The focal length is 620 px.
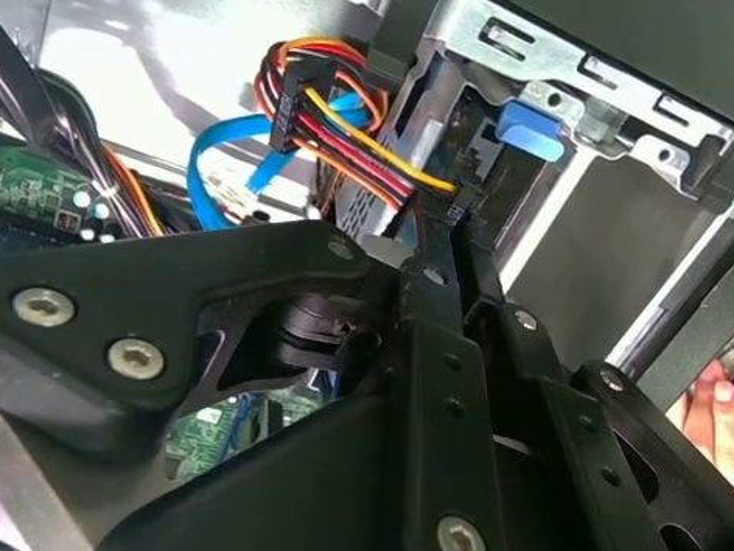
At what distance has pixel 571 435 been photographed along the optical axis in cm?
8.9

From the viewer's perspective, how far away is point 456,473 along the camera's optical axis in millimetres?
73

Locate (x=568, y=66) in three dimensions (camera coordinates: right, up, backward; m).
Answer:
(0.044, 0.046, -0.133)

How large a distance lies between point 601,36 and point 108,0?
0.751 ft

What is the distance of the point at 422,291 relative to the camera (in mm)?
115

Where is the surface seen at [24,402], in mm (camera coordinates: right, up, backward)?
(-38, -14, -70)

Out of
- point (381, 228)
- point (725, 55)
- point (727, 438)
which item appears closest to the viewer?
point (725, 55)

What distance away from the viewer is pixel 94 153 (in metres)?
0.23

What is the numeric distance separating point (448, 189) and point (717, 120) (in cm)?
6.7

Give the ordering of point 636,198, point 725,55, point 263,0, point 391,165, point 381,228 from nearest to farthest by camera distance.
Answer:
point 725,55 < point 391,165 < point 381,228 < point 636,198 < point 263,0

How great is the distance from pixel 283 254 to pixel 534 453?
0.170ft

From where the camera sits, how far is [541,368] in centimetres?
11.3

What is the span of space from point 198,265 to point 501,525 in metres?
0.06

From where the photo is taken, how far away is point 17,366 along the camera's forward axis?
2.66 inches

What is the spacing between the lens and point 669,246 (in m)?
0.18

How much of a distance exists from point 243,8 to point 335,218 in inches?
4.39

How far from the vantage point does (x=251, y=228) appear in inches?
4.23

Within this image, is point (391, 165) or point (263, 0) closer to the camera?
point (391, 165)

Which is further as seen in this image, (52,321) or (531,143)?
(531,143)

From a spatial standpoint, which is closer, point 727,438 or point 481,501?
point 481,501

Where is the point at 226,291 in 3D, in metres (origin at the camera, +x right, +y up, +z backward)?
(-0.020, -0.002, -0.092)

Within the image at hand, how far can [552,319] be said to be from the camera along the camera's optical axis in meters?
0.25

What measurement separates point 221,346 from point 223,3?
22.6cm
